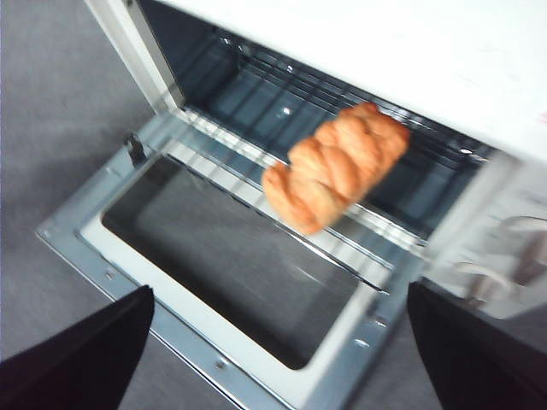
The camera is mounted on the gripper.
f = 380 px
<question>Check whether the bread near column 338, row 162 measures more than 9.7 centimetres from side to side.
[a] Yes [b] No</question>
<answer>b</answer>
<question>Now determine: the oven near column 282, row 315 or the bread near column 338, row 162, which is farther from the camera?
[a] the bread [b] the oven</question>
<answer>b</answer>
